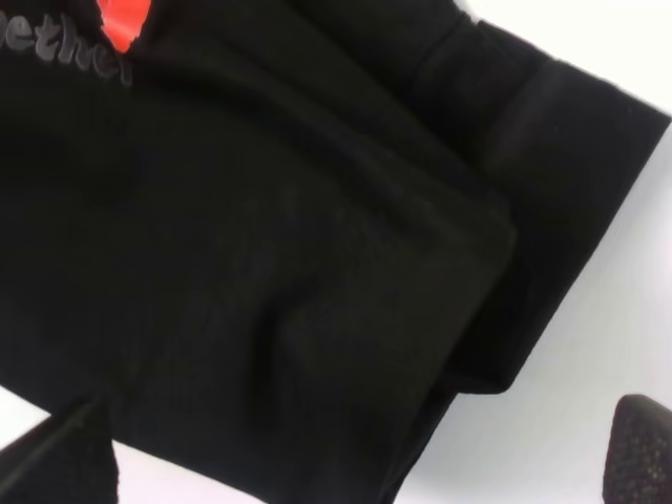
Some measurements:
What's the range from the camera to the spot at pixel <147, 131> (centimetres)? I'd say 20.0 cm.
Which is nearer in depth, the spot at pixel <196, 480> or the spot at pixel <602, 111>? The spot at pixel <602, 111>, it seems.
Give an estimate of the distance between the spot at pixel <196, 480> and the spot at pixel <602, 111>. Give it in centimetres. Somewhere around 19.7 cm.
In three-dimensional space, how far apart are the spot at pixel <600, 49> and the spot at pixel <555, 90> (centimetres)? I get 2.6 cm.
